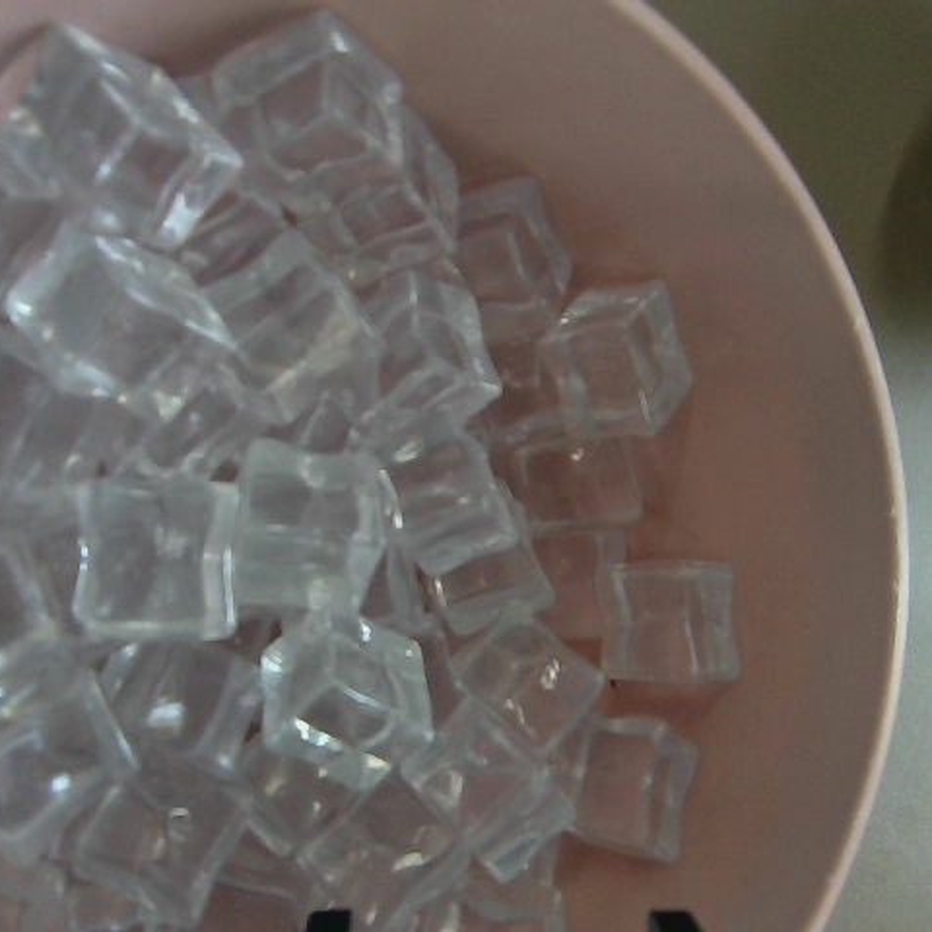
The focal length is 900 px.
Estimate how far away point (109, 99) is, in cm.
12.7
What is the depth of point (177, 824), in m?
0.156
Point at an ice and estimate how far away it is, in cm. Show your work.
Position in the image: (668, 632)
Edge pixels: (605, 624), (731, 621)
Apparent span = sqrt((731 - 605)^2 + (624 - 621)^2) = 126 px
True span: about 2.6 cm
Distance = focal length * true span / apparent span = 900 * 2.6 / 126 = 18.6 cm
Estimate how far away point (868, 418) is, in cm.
16.0
